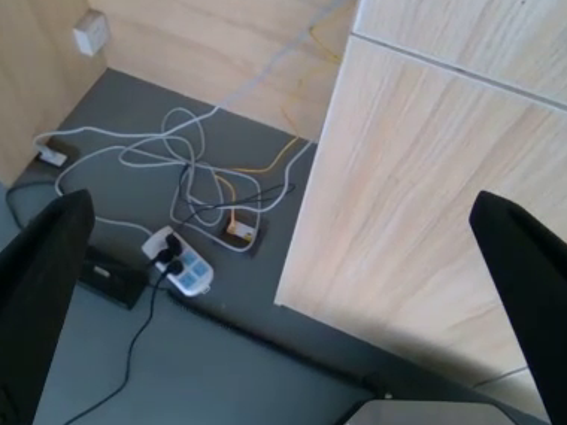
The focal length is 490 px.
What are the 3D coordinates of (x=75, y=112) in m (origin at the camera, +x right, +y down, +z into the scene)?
(-0.532, -0.256, 1.240)

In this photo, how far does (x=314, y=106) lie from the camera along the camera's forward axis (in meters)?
1.164

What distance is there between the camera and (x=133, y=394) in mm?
965

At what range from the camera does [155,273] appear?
1.081m

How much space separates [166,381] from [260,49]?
0.731 metres

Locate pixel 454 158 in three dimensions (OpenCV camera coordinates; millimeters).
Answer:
(174, -54, 517)

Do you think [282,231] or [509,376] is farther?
[282,231]

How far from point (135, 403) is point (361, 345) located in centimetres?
48.3

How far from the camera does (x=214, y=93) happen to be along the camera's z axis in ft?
4.093

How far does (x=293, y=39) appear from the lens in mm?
1034

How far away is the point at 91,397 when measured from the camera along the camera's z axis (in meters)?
0.956

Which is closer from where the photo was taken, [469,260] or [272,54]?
[469,260]

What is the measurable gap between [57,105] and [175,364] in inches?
27.36

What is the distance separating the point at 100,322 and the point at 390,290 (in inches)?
24.11

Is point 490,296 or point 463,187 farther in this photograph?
point 490,296

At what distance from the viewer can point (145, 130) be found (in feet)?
4.051

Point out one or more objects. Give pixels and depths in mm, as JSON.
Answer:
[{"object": "drawers", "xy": [519, 172], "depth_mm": 499}]

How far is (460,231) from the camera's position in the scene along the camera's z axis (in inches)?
24.01
